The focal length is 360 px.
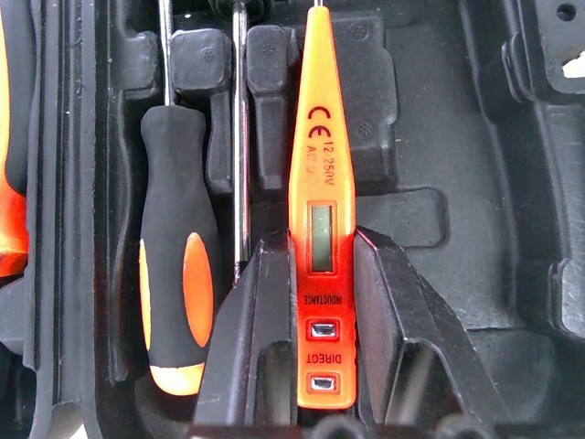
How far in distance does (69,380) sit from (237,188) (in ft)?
0.227

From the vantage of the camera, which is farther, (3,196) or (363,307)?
(3,196)

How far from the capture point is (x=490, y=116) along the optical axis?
11.2cm

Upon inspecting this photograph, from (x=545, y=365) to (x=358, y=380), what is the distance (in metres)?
0.052

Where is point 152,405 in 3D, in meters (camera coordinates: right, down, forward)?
(-0.041, 0.053, 0.103)

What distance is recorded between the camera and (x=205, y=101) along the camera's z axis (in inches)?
4.32

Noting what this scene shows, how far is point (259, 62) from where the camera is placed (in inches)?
4.10

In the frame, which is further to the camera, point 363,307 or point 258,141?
point 258,141

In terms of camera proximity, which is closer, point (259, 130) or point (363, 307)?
point (363, 307)

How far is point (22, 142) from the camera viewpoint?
0.104 metres

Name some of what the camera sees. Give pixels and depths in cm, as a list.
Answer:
- black-and-orange screwdriver (178, 275): 9.7 cm
- slim orange tester screwdriver (320, 209): 9.1 cm

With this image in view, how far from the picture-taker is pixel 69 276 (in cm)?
9.8

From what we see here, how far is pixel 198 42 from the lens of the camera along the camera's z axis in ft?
0.351

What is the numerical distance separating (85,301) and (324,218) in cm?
6.8

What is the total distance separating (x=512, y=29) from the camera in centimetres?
10.1

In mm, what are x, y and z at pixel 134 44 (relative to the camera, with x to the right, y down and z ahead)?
(-49, -54, 109)

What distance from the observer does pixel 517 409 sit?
0.326 feet

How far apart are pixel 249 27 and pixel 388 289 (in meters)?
0.091
